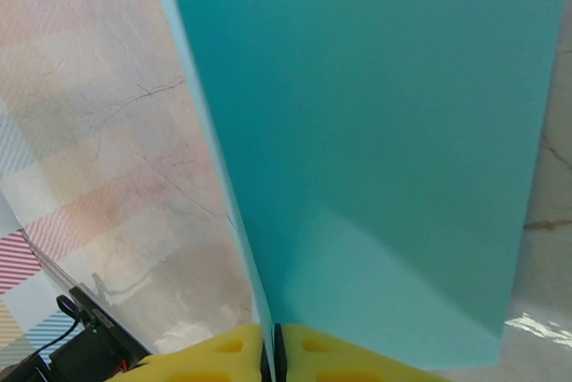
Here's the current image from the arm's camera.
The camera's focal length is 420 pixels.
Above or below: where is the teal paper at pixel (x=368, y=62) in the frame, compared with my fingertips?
In the frame, the teal paper at pixel (x=368, y=62) is above the fingertips.
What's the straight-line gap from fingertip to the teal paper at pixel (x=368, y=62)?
Looks like 6.2 centimeters.
